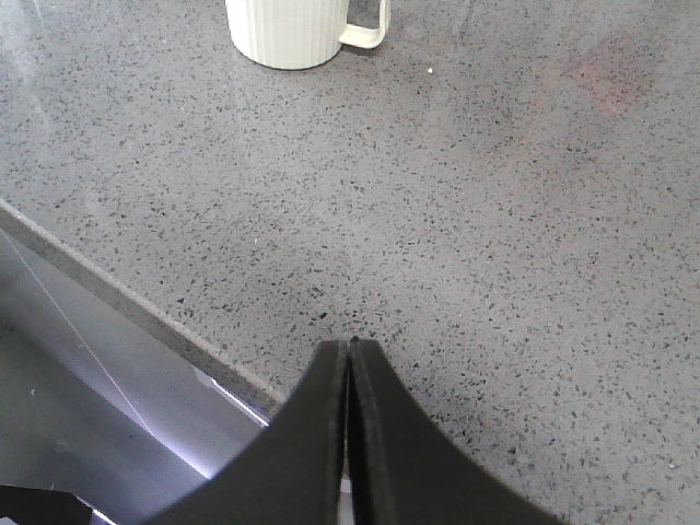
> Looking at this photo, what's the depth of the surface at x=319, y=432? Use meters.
0.077 m from the camera.
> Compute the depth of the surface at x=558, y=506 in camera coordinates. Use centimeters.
The camera is 20.8 cm from the surface at x=558, y=506.
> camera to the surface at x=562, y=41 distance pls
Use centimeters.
It's about 39.0 cm away.
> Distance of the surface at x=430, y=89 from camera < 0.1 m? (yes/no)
No.
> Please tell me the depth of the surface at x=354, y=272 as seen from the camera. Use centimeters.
Approximately 26.2 cm.
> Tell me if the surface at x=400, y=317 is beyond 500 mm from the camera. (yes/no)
No.
